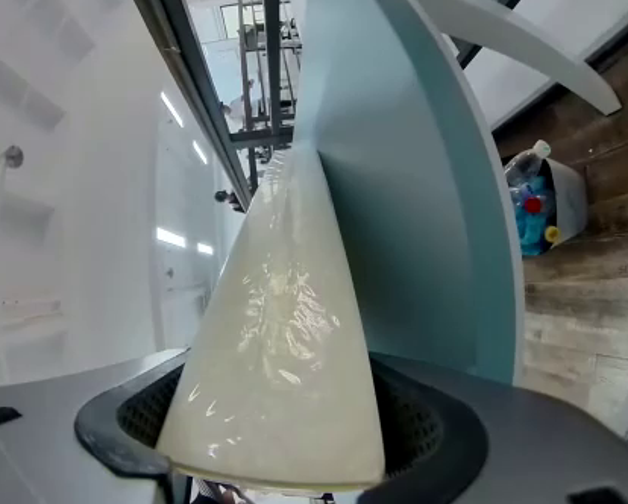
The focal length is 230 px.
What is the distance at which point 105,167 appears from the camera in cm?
183.0

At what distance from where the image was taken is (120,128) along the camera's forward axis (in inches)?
73.89

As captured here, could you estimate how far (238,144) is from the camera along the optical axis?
706 mm

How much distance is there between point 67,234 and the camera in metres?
1.635

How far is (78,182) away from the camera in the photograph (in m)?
1.698

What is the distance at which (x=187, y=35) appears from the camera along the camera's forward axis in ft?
0.929
